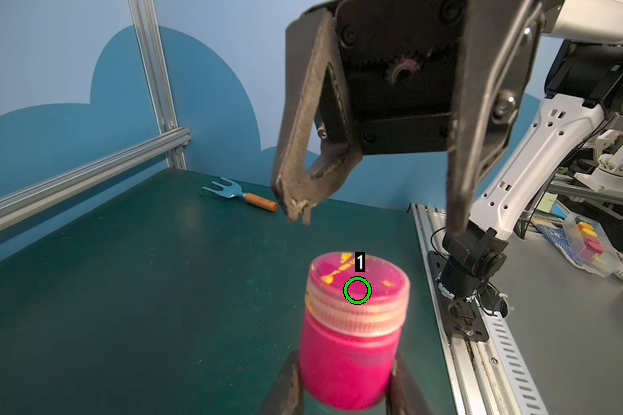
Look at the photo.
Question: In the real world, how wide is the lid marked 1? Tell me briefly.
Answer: Maybe 0.032 metres.

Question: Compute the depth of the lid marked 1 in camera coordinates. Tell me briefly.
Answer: Maybe 0.074 metres.

